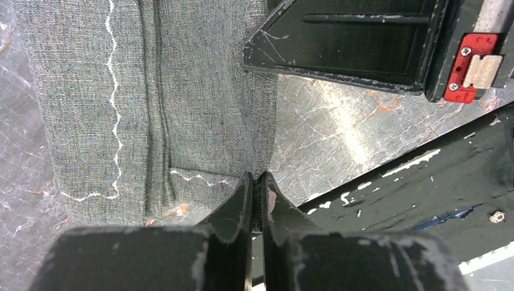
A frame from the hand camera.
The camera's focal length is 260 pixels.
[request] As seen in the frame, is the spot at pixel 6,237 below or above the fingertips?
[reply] below
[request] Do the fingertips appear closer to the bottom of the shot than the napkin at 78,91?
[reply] yes
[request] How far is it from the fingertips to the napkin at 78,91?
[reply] ~0.136 m
